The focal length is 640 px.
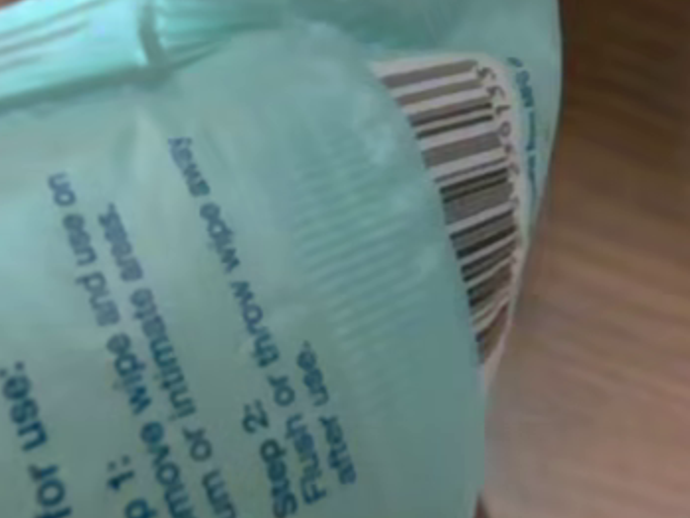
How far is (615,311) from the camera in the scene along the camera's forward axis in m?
0.10

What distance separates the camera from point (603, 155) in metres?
0.10

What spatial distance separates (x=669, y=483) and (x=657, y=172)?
2.30 inches

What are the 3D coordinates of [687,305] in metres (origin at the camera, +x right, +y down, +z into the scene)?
(0.054, 0.007, 0.106)

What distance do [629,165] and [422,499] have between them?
0.204 feet

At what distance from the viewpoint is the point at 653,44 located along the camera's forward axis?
9.1cm

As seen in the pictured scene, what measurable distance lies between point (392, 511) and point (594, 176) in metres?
0.06

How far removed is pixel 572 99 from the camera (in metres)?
0.09

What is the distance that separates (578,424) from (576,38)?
6.3cm

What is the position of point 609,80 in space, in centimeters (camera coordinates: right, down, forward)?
(3.7, -2.5, 9.2)

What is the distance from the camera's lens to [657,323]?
0.11 m

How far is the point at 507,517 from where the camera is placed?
11.9 centimetres

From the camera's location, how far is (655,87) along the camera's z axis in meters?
0.09

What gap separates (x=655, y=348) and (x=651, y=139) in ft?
0.12

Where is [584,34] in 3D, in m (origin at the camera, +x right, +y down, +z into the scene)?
(0.032, -0.030, 0.090)

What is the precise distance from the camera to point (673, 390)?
0.11 meters

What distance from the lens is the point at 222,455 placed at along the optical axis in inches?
2.00

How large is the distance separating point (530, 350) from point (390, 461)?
5.6 centimetres
